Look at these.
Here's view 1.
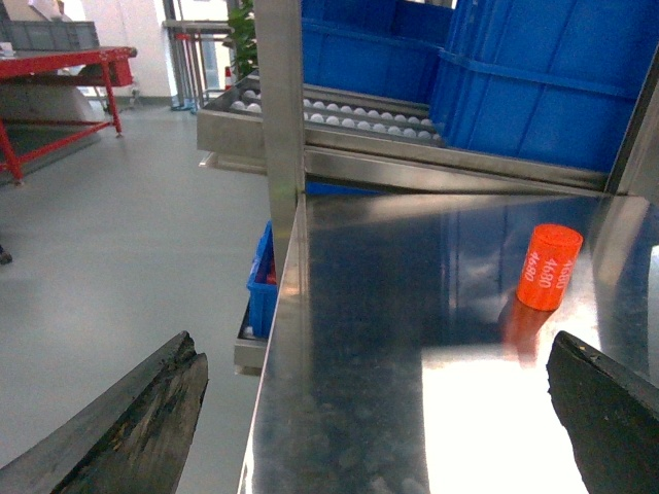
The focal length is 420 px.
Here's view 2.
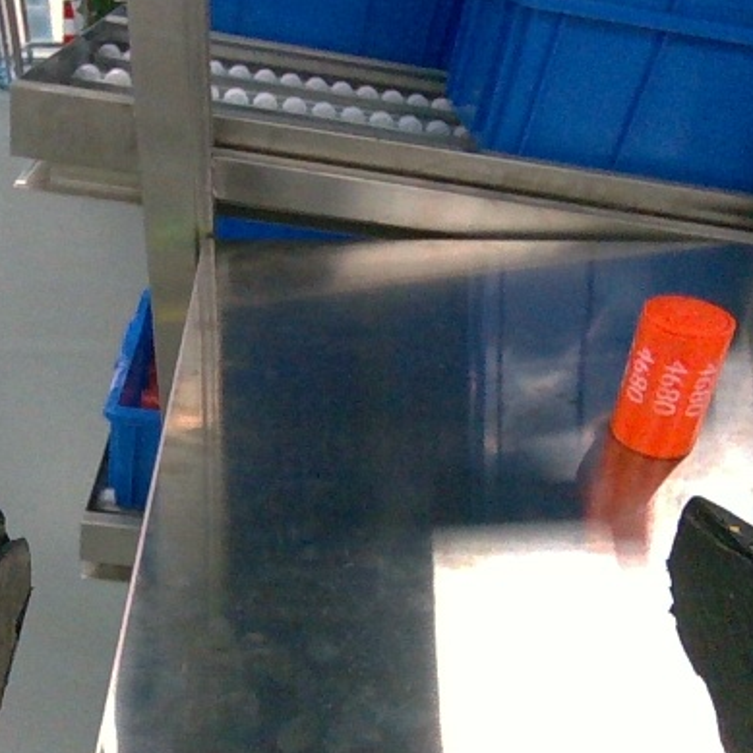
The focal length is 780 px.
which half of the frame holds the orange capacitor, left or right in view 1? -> right
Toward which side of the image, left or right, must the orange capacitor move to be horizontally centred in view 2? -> left
